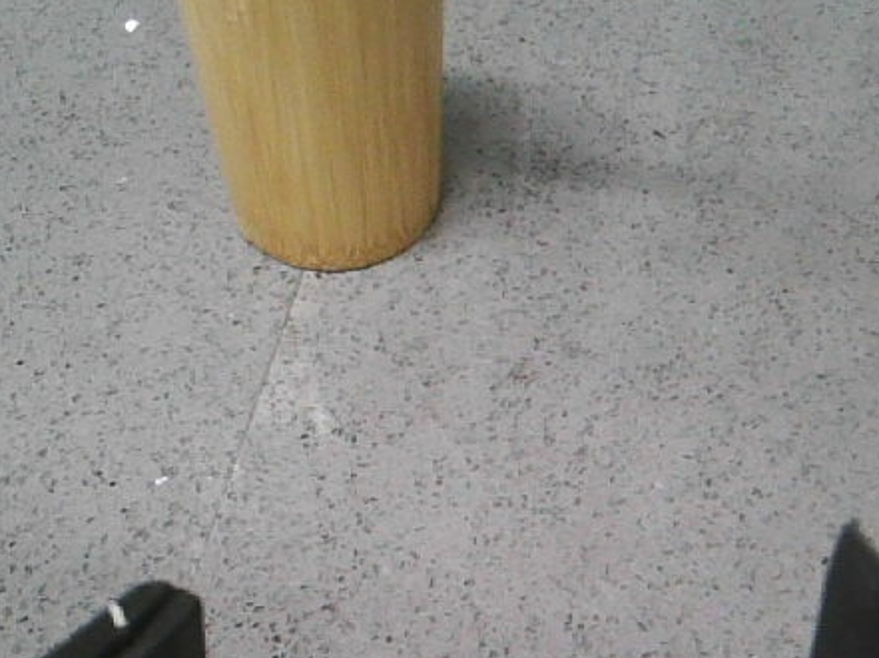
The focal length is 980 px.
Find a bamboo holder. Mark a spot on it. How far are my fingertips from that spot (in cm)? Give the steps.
Where the fingertips would meet: pixel (511, 645), depth ~ 11.7 cm
Bamboo holder: pixel (313, 18), depth ~ 26.9 cm
Ahead = object depth - fingertip depth = 26.9 - 11.7 = 15.2 cm
Right of the fingertips ~ -5.0 cm
Down from the fingertips ~ -12.9 cm
Distance = sqrt(ahead**2 + right**2 + down**2) = sqrt(15.2**2 + (-5.0)**2 + (-12.9)**2) = 20.6 cm
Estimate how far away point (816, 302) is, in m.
0.36
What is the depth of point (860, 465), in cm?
32.0
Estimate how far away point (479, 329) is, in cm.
34.6
